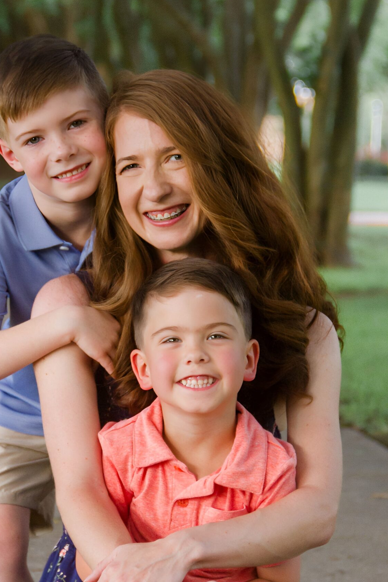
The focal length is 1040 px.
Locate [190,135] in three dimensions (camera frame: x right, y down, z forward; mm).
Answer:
(-7, -366, 2444)

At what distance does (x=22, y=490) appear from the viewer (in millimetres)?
2974

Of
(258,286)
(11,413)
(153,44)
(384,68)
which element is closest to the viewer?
(258,286)

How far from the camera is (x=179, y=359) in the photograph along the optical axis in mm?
2213

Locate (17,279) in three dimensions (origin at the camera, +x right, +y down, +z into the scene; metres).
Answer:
(-0.50, -0.03, 2.94)

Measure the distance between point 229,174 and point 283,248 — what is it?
23cm

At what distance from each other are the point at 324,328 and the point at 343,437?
3.40m

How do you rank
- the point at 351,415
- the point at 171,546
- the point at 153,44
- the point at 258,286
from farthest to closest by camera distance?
the point at 153,44 → the point at 351,415 → the point at 258,286 → the point at 171,546

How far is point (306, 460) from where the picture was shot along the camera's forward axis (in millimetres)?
2382

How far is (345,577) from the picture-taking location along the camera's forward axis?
3869 mm

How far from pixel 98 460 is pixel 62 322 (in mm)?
332

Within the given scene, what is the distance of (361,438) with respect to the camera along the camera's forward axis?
18.8 ft

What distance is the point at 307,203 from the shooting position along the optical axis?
43.0ft

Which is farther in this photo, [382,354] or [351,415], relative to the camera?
[382,354]

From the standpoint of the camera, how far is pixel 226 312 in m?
2.24

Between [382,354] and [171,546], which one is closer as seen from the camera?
[171,546]

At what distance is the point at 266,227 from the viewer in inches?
101

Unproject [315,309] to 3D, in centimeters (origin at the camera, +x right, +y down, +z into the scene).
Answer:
(30, 5, 256)

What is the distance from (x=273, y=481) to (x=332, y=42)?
34.8 feet

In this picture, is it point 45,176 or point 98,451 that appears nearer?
point 98,451

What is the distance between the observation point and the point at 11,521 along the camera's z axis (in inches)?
115

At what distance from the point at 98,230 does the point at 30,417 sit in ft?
2.05

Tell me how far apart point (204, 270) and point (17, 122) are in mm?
897
